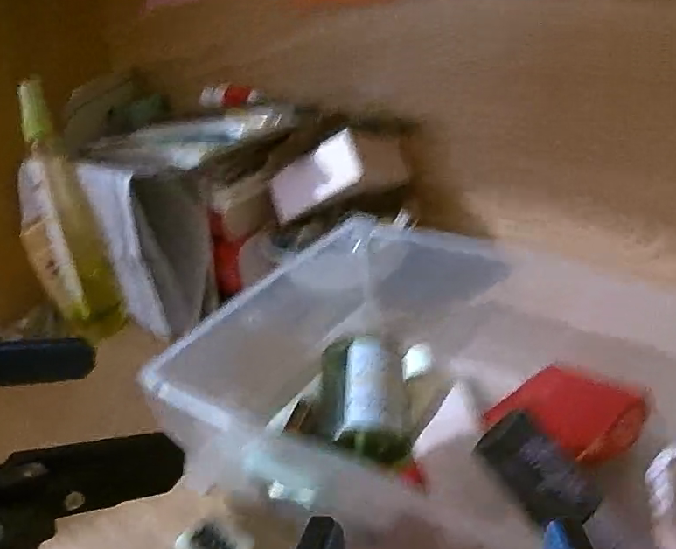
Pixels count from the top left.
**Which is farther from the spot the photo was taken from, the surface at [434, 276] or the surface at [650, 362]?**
surface at [434, 276]

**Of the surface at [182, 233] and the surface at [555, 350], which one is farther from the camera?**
surface at [182, 233]

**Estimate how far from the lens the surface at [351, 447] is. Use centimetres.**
22.1

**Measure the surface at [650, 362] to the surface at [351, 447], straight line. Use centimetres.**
15.8

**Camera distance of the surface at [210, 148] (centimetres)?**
33.9

